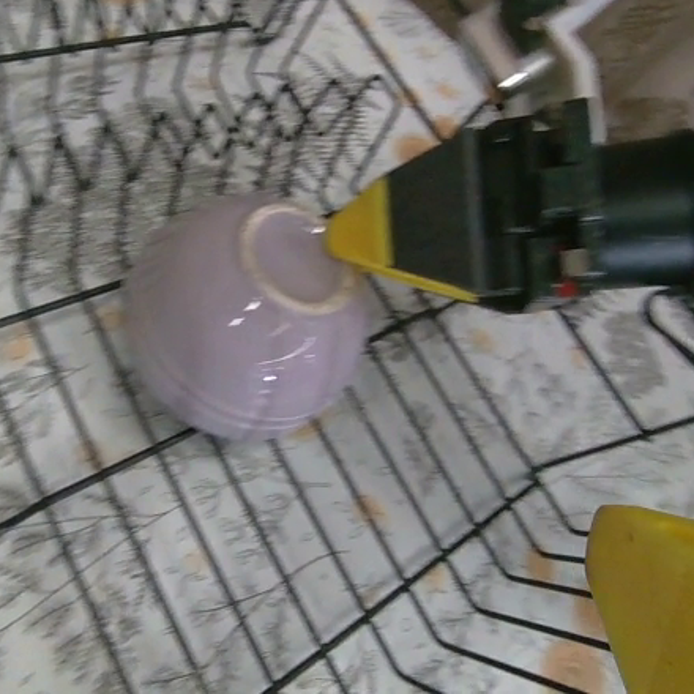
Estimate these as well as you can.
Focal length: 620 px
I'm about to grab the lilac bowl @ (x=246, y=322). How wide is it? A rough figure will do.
4 inches
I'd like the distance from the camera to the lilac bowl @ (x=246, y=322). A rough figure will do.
10 inches
